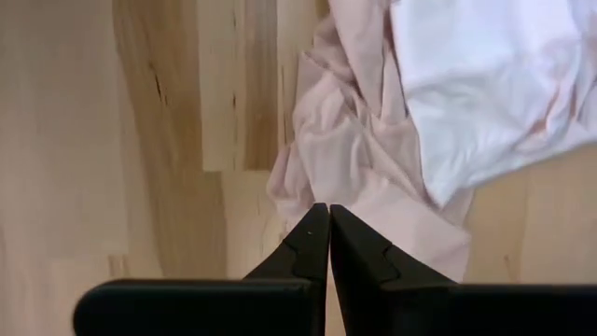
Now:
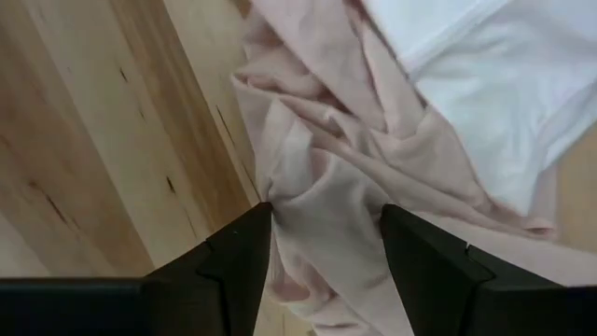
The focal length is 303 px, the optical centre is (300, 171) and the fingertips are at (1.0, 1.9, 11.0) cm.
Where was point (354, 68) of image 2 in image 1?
[374, 75]
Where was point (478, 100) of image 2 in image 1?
[439, 124]
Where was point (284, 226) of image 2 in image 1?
[297, 152]
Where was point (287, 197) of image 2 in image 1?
[314, 132]
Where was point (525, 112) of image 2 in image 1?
[468, 145]
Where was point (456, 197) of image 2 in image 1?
[408, 180]
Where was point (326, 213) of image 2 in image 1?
[334, 151]
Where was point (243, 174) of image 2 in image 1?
[282, 113]
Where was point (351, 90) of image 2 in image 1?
[368, 86]
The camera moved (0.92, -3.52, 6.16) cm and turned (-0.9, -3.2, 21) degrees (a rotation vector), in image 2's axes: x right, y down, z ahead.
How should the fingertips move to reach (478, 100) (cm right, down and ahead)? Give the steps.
In image 1: (439, 124)
Lens distortion: small
Without the rotation = (439, 124) rotated by (0.9, 3.2, -21) degrees = (432, 67)
Disparity in x = 432 - 478 = -46 px
Pixels from centre = 432 - 300 = 132 px
Depth = (focal length · move right - pixels from centre · move ahead) / disparity = (303 · 0.92 - 132 · 6.16) / (-46) = (278.76 - 813.12) / (-46) = -534.36 / (-46) = 11.6 cm
Right of the camera = (x - centre x) · depth / focal length = (478 - 300) · 11.6 / 303 = 6.8 cm
Down from the camera = (y - centre y) · depth / focal length = (100 - 171) · 11.6 / 303 = -2.7 cm
From the fingertips = (right, down, depth) - fingertips = (6.8, -2.7, 11.6) - (1.0, 1.9, 11.0) = (5.8, -4.6, 0.6) cm
If I closed now, would that point be between the fingertips? no
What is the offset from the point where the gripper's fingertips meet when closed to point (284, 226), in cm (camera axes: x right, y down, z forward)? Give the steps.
In image 1: (297, 152)
Lens distortion: small
Without the rotation = (297, 152) rotated by (0.9, 3.2, -21) degrees = (306, 147)
Disparity in y = 147 - 226 = -79 px
Pixels from centre = 147 - 171 = -24 px
Depth = (focal length · move down - pixels from centre · move ahead) / disparity = (303 · (-3.52) - (-24) · 6.16) / (-79) = (-1066.56 - (-147.84)) / (-79) = -918.72 / (-79) = 11.6 cm
Right of the camera = (x - centre x) · depth / focal length = (284 - 300) · 11.6 / 303 = -0.6 cm
Down from the camera = (y - centre y) · depth / focal length = (226 - 171) · 11.6 / 303 = 2.1 cm
From the fingertips = (right, down, depth) - fingertips = (-0.6, 2.1, 11.6) - (1.0, 1.9, 11.0) = (-1.6, 0.2, 0.6) cm
If I closed now, would that point be between the fingertips? maybe
